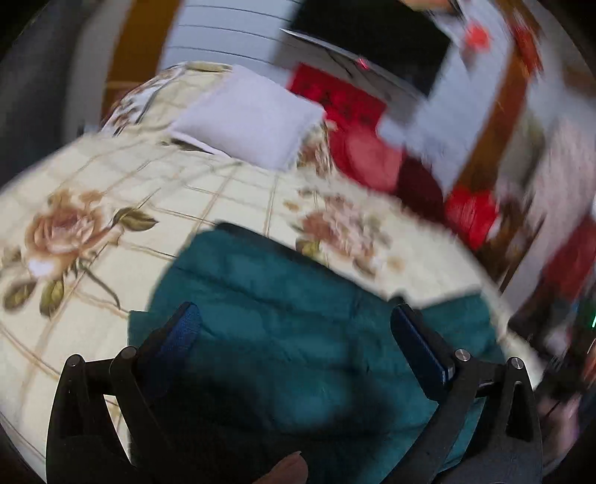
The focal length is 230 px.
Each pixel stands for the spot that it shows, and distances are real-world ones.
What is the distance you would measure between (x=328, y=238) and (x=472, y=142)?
1342 mm

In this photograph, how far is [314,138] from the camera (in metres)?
0.921

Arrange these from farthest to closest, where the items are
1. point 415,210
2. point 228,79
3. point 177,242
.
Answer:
point 415,210, point 228,79, point 177,242

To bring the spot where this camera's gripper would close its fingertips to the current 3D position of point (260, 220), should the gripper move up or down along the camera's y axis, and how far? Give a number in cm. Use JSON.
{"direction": "up", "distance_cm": 7.9}

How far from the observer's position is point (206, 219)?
1.162 ft

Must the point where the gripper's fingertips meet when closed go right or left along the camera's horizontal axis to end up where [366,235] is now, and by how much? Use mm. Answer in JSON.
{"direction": "right", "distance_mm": 170}

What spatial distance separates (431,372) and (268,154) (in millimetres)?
674

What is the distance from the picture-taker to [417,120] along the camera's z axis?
38.34 inches

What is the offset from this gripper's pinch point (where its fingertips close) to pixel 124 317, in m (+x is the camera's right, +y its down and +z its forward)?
(-0.173, 0.039, 0.048)

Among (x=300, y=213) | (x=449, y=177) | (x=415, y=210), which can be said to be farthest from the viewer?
(x=449, y=177)

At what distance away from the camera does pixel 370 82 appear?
859 mm

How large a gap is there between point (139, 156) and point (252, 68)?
2.330 feet

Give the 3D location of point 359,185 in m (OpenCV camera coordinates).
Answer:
(0.292, -0.269, 0.996)

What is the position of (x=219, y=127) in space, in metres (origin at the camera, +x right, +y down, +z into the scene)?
(-0.219, -0.340, 0.584)

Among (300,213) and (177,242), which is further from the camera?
(300,213)

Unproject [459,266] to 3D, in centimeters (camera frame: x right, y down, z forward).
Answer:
(56.8, 7.5, 64.5)

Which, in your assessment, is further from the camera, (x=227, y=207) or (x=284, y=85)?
(x=284, y=85)

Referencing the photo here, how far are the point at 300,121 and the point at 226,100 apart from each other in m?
0.260

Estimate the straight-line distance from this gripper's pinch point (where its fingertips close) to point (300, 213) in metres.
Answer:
0.369

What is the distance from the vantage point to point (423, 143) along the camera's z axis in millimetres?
1054

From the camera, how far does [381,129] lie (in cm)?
101.7

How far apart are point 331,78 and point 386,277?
938 mm

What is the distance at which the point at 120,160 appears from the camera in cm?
37.9

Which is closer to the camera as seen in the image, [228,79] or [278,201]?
[278,201]

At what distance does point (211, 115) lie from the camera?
573 mm

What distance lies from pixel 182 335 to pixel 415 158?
134.2cm

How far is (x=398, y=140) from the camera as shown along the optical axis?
1051 mm
